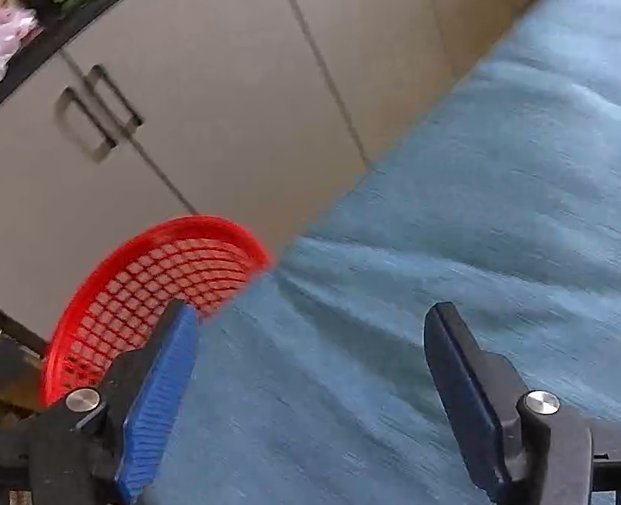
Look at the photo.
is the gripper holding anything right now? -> no, nothing between the fingers
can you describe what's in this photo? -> a wide blue cloth with some wrinkles covers a surface on the right, and a red plastic basket with a mesh pattern sits by its edge. behind them are pale cabinets with dark handles, with a bit of something pinkish in the top left corner. two dark gripper fingers reach in from the bottom, and the left one shows a blue ridged pad.
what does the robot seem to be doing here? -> it's hard to tell from this one shot, but the open gripper is over the blue cloth and may be about to handle it.
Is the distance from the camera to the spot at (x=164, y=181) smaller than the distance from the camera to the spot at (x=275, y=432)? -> no
